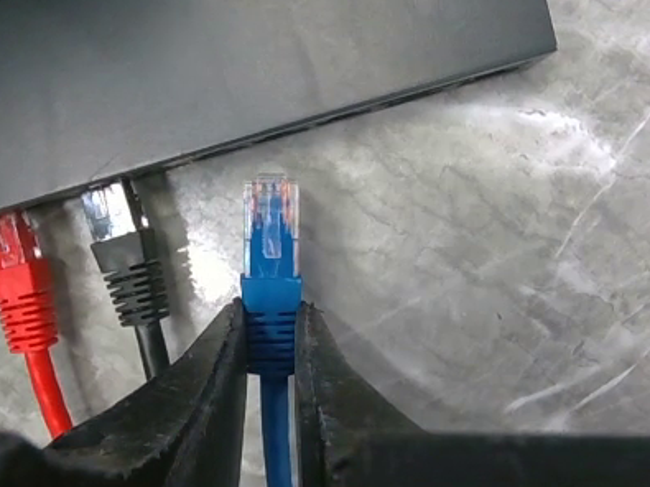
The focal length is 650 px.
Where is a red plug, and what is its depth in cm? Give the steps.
Pixel: (15, 277)
Endpoints: (5, 333), (55, 315)
Size in pixels = sqrt((55 - 5)^2 + (333 - 315)^2) = 53 px
Real size ≈ 1.3 cm
Depth = focal length * real size / size in pixels = 650 * 1.3 / 53 = 15.9 cm
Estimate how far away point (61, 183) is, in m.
0.143
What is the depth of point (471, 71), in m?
0.129
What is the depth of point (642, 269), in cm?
15.1
